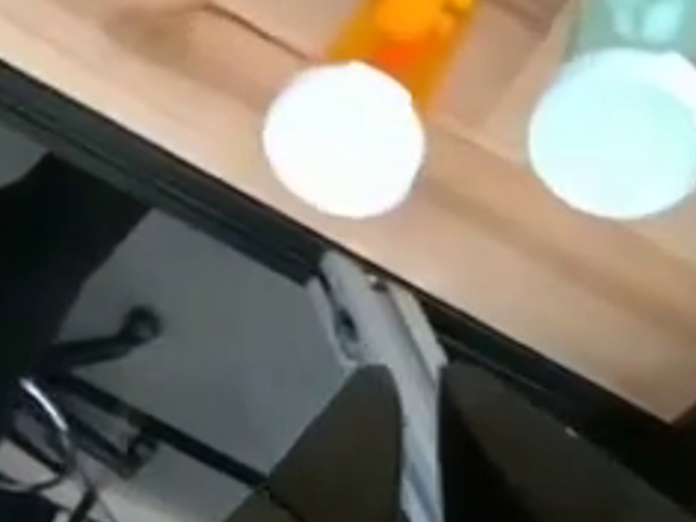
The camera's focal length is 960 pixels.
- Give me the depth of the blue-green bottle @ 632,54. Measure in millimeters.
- 141 mm
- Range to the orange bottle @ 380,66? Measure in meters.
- 0.168 m
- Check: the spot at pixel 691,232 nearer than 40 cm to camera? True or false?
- true
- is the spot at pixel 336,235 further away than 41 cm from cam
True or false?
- false
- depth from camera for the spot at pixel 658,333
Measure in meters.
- 0.250 m
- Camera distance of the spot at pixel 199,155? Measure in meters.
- 0.257 m
